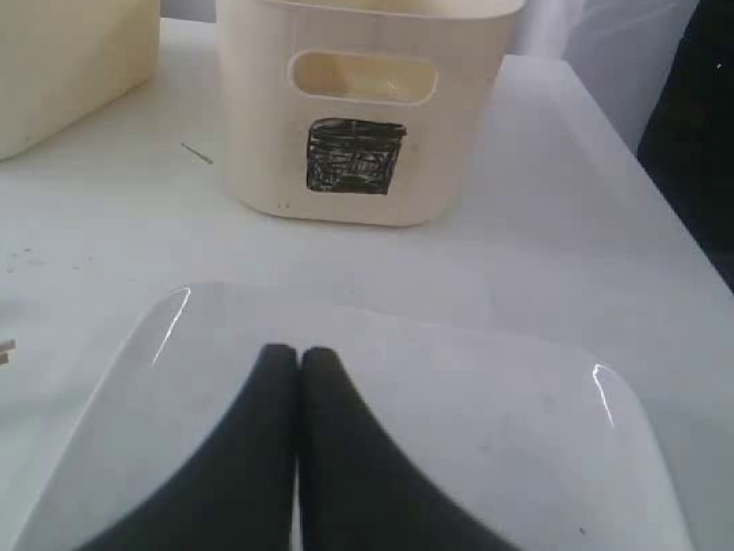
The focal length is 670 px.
Query: In the tool frame, what's the up-or-down component of the offset to the white plate at x=476, y=429 from the tool axis? Roughly is fine. Don't use digits.
Result: down by one hundred thirty-six millimetres
Query: Should the end effector go left or right so it's aligned with the white plate at x=476, y=429?
Result: right
Query: What is the depth gap between the gripper fingertips and the white plate at x=476, y=429, along the approach direction only? Roughly is fine. Don't use digits.
Result: one hundred sixty-two millimetres
